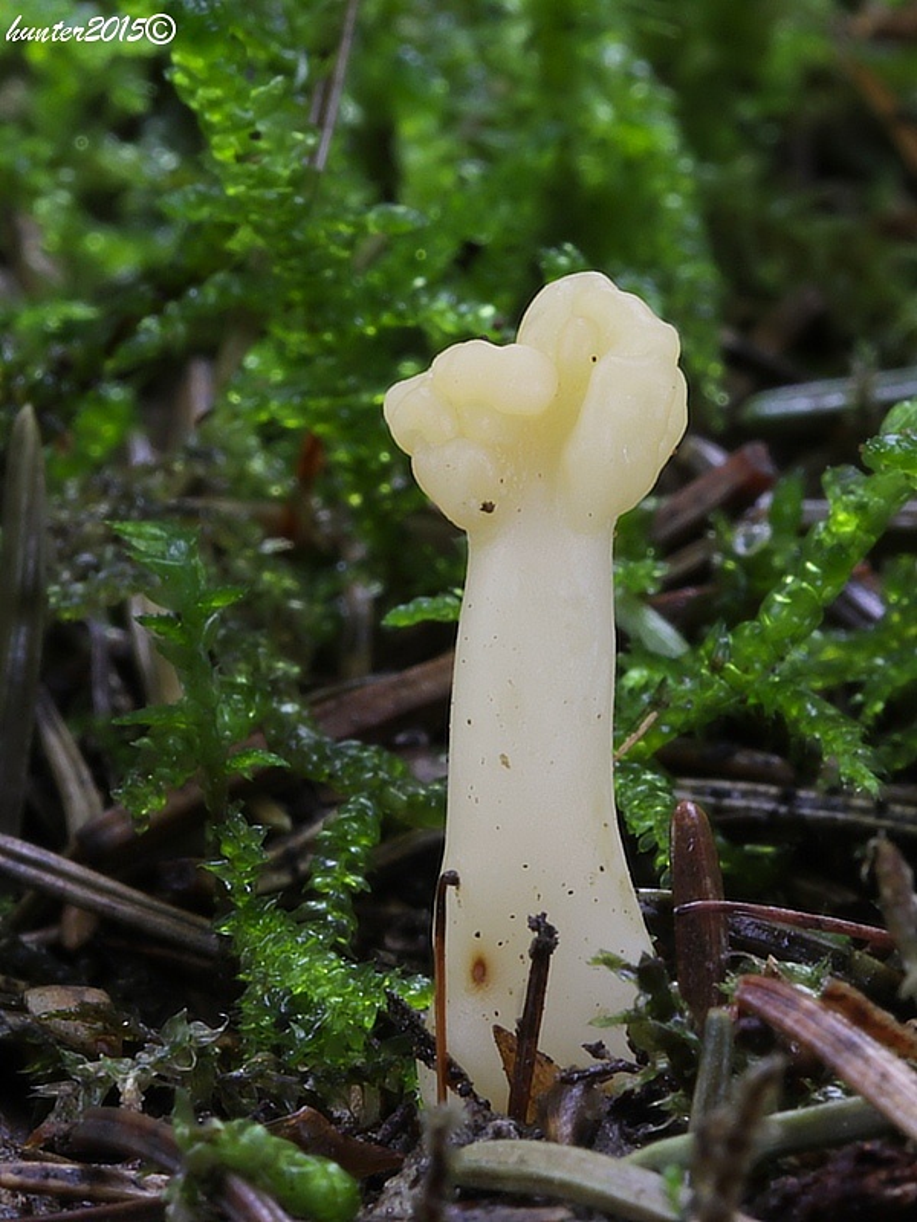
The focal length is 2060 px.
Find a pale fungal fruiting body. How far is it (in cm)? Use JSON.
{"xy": [538, 645], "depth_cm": 7.5}
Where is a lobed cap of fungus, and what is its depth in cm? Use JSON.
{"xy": [549, 410], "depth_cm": 7.6}
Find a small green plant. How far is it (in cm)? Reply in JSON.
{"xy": [205, 747], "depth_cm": 8.2}
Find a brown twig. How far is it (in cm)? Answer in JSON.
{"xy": [442, 982], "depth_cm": 7.3}
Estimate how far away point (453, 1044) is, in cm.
7.4
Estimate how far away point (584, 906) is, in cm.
7.4
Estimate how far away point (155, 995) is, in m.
0.082
